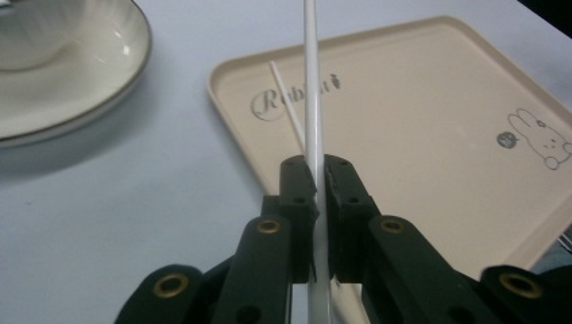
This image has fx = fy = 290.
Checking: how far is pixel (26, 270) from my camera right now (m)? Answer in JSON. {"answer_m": 0.156}
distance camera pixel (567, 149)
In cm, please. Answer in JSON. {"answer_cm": 32.3}
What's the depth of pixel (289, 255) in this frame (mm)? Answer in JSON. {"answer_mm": 61}
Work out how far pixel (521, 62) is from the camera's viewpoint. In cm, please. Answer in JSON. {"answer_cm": 40.5}
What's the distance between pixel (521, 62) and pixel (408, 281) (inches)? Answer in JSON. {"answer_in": 19.5}
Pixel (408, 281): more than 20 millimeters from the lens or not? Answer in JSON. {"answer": true}
